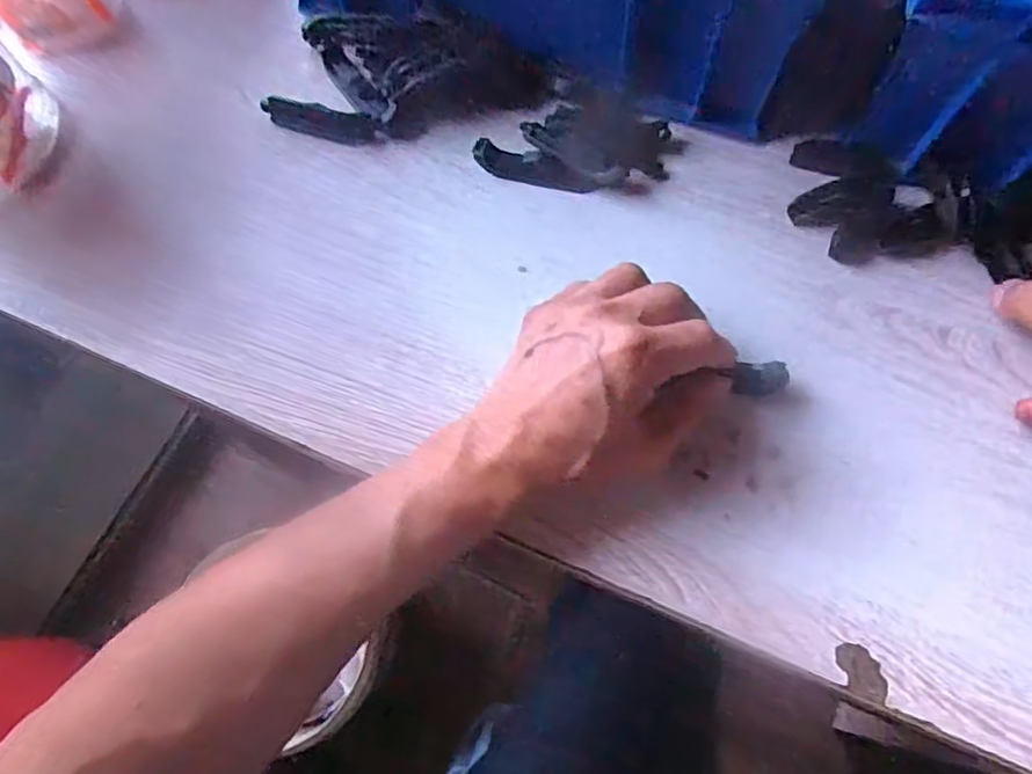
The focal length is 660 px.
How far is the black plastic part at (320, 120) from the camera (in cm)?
41.8
